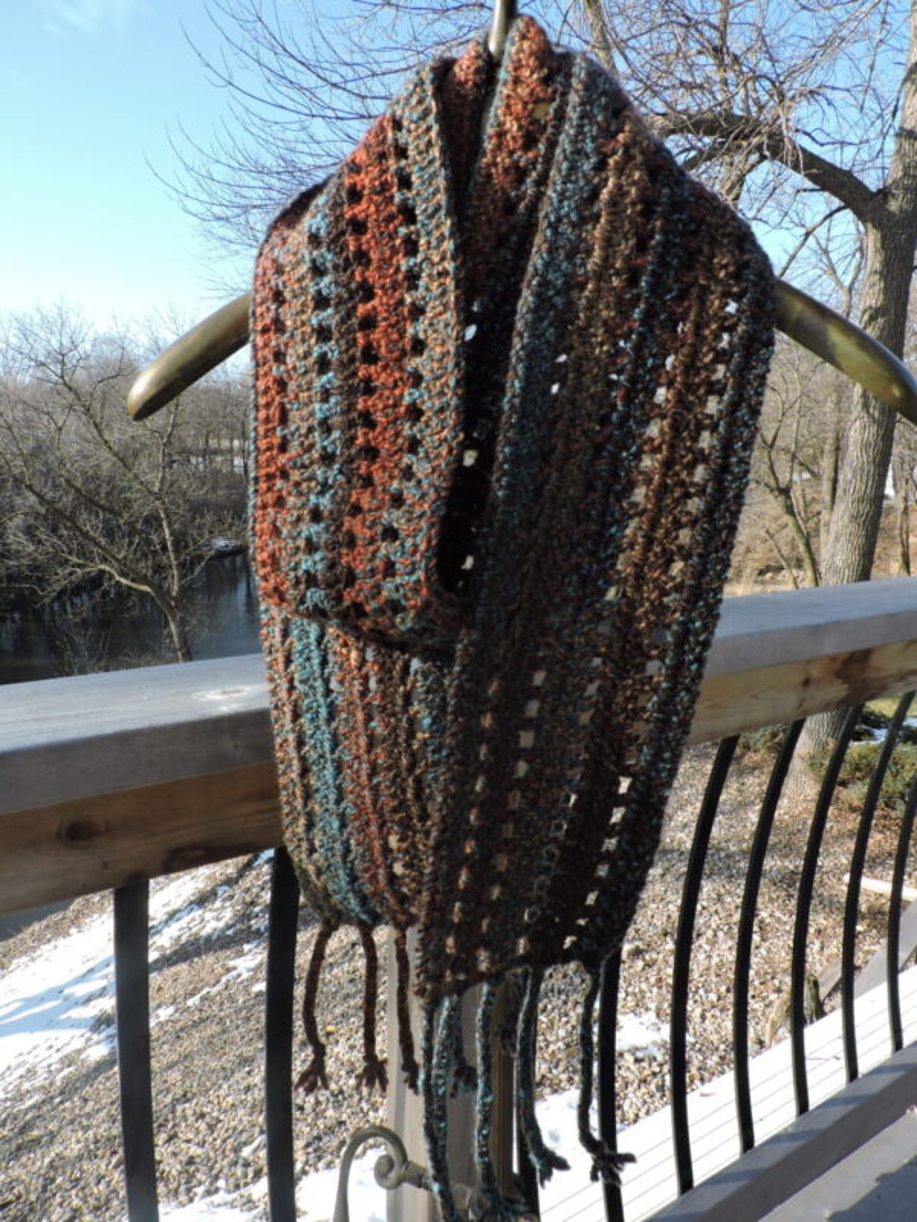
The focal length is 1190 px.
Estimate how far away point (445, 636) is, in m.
1.12
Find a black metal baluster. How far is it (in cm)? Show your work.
Pixel: (685, 960)
Opposite edges: (679, 1189), (725, 740)
Apparent span = √((725 - 679)² + (1189 - 740)²) = 451 px
True span ≈ 66.0 cm
Depth = focal length · true span / apparent span = 1190 · 66.0 / 451 = 174.1 cm
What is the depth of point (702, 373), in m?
1.14
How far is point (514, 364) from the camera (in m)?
1.11
